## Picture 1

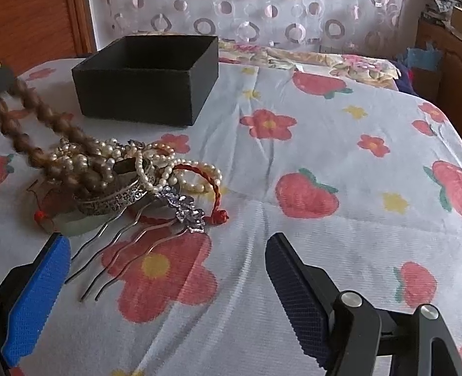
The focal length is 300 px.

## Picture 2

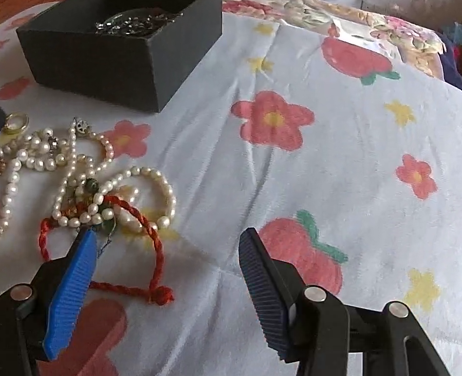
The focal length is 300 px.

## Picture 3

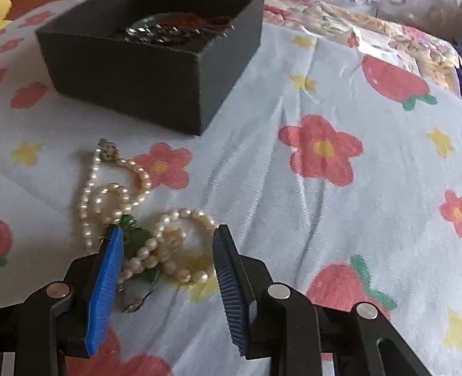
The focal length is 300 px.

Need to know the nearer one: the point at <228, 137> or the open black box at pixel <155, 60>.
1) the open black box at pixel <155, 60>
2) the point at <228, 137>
1)
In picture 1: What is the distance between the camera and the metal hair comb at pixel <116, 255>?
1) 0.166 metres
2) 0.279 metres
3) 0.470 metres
1)
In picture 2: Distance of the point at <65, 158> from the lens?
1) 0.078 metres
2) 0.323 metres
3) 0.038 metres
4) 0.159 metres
4)
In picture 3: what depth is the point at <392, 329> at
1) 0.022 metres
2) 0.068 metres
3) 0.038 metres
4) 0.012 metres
2)
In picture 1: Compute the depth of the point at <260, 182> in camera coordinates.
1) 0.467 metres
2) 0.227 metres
2)
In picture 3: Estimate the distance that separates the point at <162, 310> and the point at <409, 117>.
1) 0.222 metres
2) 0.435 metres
1)
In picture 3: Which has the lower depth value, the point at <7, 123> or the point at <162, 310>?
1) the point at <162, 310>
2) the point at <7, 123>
1)
